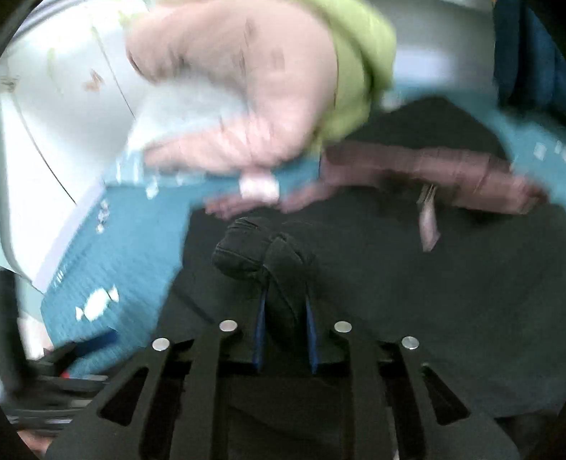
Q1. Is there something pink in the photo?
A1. Yes, there is a pink piece of fabric near the top.

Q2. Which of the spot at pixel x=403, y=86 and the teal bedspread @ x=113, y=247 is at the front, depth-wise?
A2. The teal bedspread @ x=113, y=247.

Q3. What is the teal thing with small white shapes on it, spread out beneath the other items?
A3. A patterned bed cover or sheet

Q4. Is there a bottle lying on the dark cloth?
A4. No, there is no bottle on the dark cloth.

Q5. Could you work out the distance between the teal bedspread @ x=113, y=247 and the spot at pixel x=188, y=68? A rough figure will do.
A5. 47 cm.

